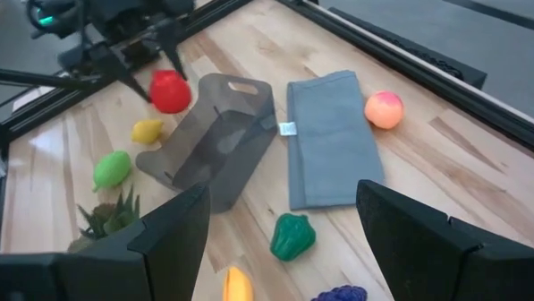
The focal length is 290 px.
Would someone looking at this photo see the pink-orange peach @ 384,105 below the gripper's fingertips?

no

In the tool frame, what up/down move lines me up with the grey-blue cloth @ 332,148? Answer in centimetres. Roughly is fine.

10 cm down

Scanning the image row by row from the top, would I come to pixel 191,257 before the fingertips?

no

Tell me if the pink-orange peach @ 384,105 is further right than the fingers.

yes

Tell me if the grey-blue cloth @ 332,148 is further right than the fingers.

yes

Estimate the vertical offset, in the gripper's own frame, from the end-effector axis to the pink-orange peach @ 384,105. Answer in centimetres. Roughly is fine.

4 cm down

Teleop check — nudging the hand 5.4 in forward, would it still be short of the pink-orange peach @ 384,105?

yes

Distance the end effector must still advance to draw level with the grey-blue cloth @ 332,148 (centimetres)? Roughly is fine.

~29 cm

